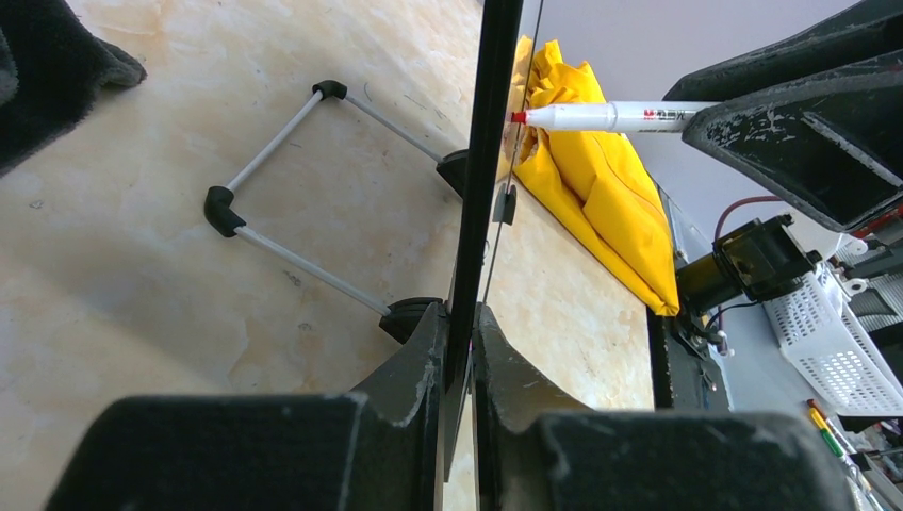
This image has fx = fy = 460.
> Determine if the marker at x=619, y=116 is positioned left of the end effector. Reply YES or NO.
NO
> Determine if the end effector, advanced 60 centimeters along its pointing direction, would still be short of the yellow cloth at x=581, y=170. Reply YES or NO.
NO
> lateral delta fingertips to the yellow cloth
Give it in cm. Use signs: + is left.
-11.8
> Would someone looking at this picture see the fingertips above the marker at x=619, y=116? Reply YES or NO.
NO
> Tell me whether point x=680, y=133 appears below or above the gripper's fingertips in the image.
above
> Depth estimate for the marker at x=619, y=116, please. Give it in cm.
14.6
